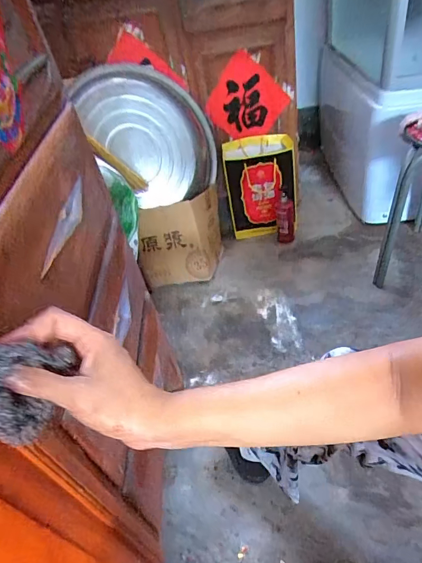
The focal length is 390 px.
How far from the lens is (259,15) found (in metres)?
1.211

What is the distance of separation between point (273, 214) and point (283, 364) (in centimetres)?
64.7

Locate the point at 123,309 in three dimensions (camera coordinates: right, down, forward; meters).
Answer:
(-0.138, 0.052, 0.657)

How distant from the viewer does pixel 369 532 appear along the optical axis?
0.681 metres

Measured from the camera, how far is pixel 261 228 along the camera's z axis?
59.57 inches

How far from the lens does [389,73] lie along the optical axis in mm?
1915

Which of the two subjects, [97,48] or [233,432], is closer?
[233,432]

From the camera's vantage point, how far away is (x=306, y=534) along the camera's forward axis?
2.316 feet

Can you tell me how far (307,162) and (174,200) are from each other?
0.769 metres

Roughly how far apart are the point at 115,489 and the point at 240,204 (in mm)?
1138

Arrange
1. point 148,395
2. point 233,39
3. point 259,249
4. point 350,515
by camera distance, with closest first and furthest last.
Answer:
point 148,395 < point 350,515 < point 233,39 < point 259,249

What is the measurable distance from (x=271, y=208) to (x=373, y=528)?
1.098 meters

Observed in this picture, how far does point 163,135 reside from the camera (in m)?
1.290

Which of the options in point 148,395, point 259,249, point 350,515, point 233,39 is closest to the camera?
point 148,395

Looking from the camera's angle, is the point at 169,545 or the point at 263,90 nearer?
the point at 169,545

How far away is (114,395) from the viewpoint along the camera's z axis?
0.302 metres

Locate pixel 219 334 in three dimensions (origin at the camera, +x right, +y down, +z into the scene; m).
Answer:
(0.031, 0.167, 1.179)

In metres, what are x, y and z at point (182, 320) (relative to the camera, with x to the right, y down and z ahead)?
(-0.083, 0.129, 1.227)

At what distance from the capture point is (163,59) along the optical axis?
53.43 inches

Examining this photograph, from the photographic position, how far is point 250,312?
49.43 inches

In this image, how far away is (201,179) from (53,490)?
112.4cm

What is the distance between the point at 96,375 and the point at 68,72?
132.2 cm

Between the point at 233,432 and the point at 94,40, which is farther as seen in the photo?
the point at 94,40
